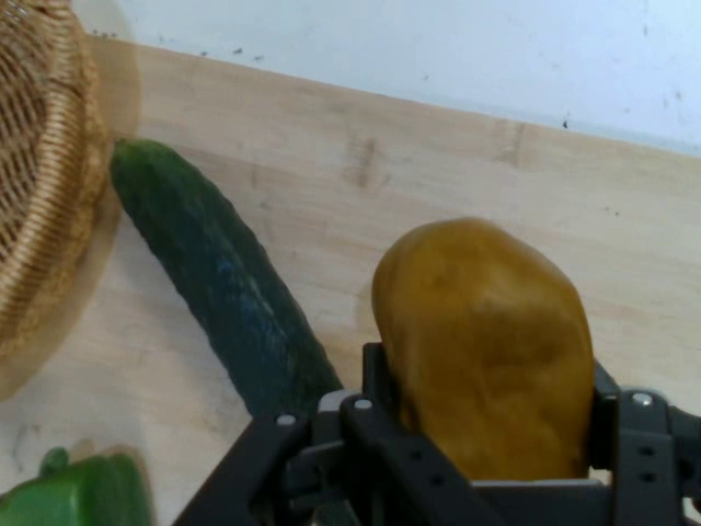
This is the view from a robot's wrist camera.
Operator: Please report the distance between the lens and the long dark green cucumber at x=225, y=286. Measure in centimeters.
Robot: Approximately 27.3cm
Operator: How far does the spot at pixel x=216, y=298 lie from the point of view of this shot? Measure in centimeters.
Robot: Approximately 27.3cm
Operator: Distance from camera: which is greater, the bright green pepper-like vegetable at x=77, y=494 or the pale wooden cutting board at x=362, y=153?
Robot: The pale wooden cutting board
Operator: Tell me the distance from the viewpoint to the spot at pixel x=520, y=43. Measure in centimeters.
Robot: Approximately 31.6cm
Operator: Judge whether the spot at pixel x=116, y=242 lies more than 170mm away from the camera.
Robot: Yes
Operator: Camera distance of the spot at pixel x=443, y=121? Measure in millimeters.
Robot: Approximately 314mm
